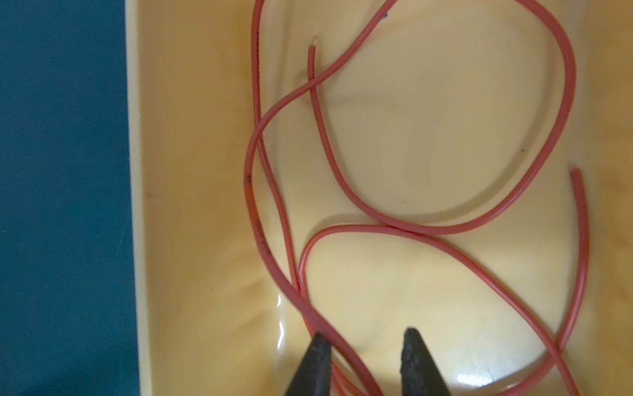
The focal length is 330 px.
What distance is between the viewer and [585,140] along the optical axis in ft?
0.342

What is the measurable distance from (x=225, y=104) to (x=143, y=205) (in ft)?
0.170

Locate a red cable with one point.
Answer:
[568,72]

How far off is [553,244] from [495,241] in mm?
21

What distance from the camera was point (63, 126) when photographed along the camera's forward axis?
259 millimetres

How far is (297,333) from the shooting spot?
0.177 metres

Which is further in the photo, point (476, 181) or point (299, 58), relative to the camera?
point (299, 58)

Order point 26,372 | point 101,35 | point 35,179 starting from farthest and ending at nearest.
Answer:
1. point 26,372
2. point 35,179
3. point 101,35

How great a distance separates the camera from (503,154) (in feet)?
0.396

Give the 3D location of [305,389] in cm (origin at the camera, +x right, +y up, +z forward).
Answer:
(-0.2, -3.9, 7.7)

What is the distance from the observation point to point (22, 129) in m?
0.284

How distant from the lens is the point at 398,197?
0.144m

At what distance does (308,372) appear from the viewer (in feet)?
0.268

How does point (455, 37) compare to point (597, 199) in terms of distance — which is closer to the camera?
point (597, 199)

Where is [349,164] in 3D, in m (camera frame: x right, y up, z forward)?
(0.016, 0.015, 0.153)

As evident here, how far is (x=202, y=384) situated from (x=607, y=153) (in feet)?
0.567

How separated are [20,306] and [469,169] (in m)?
0.356

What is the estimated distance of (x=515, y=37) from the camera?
0.370 ft
